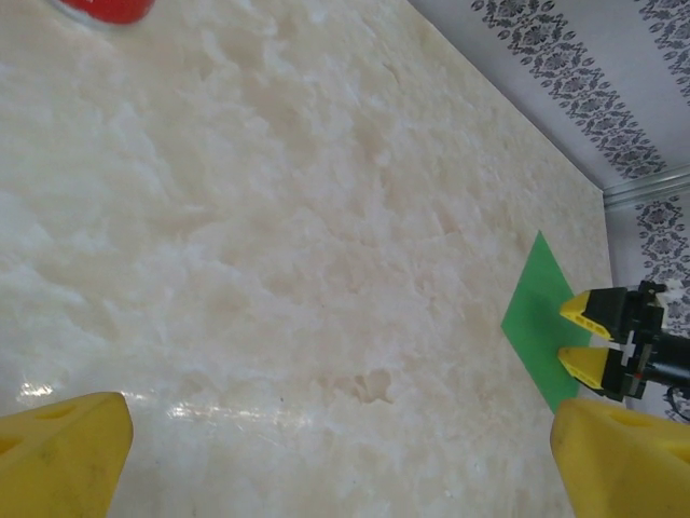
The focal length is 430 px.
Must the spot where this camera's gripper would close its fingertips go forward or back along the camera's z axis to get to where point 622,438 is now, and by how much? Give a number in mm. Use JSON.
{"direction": "back", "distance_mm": 21}

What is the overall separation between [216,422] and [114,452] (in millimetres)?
171

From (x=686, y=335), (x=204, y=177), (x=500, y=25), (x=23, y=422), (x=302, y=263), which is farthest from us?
(x=686, y=335)

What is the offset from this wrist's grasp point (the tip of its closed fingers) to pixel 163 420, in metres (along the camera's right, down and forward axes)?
(-0.097, 0.052, 0.137)

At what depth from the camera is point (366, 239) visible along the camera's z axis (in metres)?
0.363

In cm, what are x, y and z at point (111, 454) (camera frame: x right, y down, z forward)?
(-4.7, 4.0, 8.8)

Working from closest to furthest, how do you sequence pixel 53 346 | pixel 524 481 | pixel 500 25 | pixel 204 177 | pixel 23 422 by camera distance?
pixel 23 422 → pixel 53 346 → pixel 204 177 → pixel 524 481 → pixel 500 25

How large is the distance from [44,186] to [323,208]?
0.610ft

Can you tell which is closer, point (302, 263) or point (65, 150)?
point (65, 150)

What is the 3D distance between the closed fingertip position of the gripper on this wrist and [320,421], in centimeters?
21.9

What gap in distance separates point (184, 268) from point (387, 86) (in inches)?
11.19

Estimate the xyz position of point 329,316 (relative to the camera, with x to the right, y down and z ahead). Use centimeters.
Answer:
(-0.6, 4.1, 32.1)

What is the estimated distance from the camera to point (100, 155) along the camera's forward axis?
0.235 m

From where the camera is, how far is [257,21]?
1.076 ft

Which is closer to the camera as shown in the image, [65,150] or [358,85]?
[65,150]

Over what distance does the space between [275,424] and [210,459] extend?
0.046 m

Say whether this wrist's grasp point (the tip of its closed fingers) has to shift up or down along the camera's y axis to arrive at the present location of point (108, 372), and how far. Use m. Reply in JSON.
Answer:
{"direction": "down", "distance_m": 0.023}

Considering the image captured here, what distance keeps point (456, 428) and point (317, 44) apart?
1.211 ft

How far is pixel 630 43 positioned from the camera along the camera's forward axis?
21.02 inches

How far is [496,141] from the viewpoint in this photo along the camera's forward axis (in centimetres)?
56.1

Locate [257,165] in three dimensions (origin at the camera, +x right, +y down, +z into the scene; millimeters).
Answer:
(-58, -69, 304)

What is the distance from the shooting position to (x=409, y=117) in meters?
0.439

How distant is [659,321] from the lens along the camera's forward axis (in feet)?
1.485

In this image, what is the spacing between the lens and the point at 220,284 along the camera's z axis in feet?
0.880

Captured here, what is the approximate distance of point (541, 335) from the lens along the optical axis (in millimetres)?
543

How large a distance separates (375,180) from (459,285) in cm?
14.6

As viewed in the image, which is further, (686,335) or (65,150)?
(686,335)
